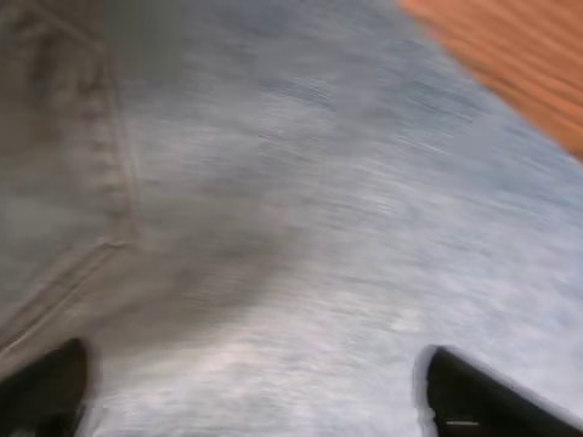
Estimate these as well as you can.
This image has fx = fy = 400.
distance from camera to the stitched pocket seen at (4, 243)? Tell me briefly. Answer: Depth: 0.125m.
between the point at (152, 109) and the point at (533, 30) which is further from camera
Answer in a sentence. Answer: That would be the point at (533, 30).
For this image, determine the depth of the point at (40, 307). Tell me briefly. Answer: 0.137m, roughly.
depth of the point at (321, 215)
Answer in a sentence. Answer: I'd say 0.158m.
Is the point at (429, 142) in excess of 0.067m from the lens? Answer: Yes
